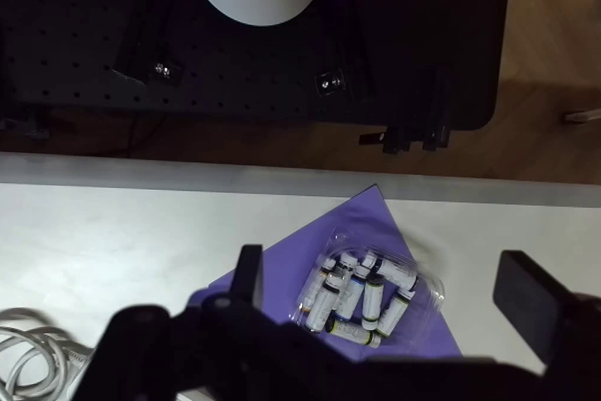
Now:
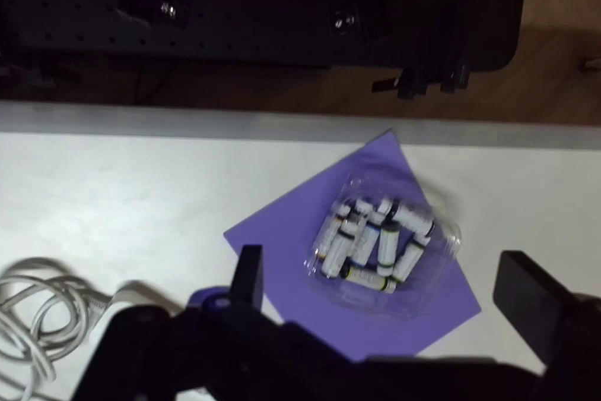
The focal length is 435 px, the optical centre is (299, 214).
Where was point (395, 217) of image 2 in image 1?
[379, 270]
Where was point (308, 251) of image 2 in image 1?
[293, 304]
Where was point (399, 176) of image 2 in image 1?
[384, 230]
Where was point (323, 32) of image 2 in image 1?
[310, 93]
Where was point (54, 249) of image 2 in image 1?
[36, 300]
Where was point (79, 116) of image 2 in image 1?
[70, 169]
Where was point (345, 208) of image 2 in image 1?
[330, 262]
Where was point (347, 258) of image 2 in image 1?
[332, 312]
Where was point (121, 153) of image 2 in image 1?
[110, 205]
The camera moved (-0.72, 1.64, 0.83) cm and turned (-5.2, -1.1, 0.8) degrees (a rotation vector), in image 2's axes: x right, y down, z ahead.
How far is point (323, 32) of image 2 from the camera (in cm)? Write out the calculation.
Match in image 1: (310, 93)
Lens distortion: small
Corrected for the turn = (310, 93) rotated by (5.2, 1.1, -0.8) degrees = (317, 49)
Disparity in y = 49 − 32 = 17 px
Pixels from centre = 49 − 214 = -165 px
Depth = (focal length × move down − pixels from centre × move ahead) ÷ disparity = (435 × 1.64 − (-165) × 0.83) ÷ 17 = (713.4 − (-136.95)) ÷ 17 = 850.35 ÷ 17 = 50.0 cm
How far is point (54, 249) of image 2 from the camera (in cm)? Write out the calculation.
Match in image 1: (36, 300)
Lens distortion: small
Corrected for the turn = (36, 300) rotated by (5.2, 1.1, -0.8) degrees = (52, 262)
Disparity in y = 262 − 249 = 13 px
Pixels from centre = 262 − 214 = 48 px
Depth = (focal length × move down − pixels from centre × move ahead) ÷ disparity = (435 × 1.64 − 48 × 0.83) ÷ 13 = (713.4 − 39.84) ÷ 13 = 673.56 ÷ 13 = 51.8 cm
